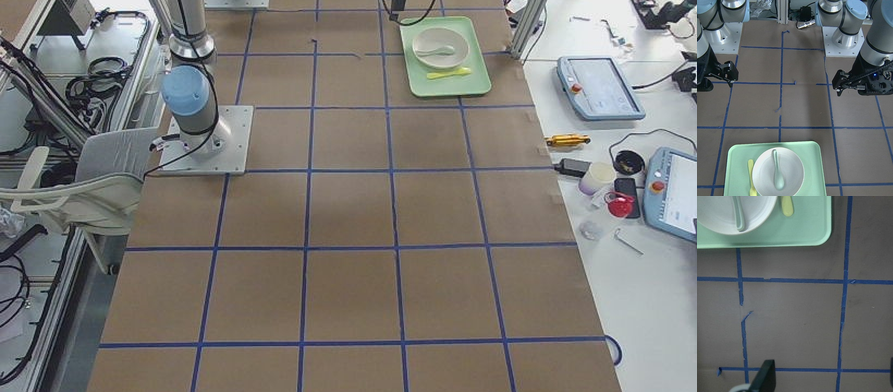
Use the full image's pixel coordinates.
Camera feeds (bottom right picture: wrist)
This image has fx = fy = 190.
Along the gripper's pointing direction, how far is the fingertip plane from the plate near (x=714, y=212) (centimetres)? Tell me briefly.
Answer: 25.5 cm ahead.
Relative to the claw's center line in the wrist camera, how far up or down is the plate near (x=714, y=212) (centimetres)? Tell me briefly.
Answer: Nudge it 20.5 cm up.
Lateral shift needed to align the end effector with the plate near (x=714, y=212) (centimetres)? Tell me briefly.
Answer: Probably 22.9 cm left.
